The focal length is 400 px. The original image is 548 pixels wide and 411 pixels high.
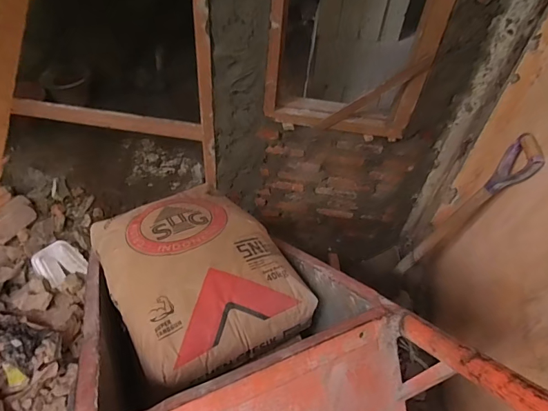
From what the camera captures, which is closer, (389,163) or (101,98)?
(389,163)

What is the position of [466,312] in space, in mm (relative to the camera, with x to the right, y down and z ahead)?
(596, 331, 1246)

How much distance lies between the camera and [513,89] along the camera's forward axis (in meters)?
1.10

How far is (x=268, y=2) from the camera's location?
3.647ft

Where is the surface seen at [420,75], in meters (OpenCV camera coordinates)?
(0.446, -0.395, 1.221)

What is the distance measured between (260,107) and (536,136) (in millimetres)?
804

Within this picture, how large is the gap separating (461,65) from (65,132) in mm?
1875

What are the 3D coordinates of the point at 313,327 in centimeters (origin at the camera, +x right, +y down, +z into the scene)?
(9.3, 28.7, 94.0)

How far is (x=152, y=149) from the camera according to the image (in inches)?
82.67

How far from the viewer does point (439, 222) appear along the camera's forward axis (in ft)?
4.62

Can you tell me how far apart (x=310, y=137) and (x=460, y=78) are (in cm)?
50.2

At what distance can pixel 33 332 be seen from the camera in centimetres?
116.8

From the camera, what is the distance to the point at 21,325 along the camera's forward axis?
1.18 m

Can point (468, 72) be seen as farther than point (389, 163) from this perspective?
No

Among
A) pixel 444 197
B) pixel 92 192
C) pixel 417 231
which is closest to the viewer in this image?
pixel 444 197

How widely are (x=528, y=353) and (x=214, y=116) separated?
3.806 ft

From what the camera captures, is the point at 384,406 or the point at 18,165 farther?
the point at 18,165

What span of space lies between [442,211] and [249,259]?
2.704 ft

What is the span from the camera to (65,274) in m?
1.48

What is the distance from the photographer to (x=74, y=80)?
206.3cm

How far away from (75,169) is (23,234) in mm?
423

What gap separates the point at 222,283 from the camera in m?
0.83

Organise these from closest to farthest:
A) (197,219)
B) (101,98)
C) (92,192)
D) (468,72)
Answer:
1. (197,219)
2. (468,72)
3. (92,192)
4. (101,98)
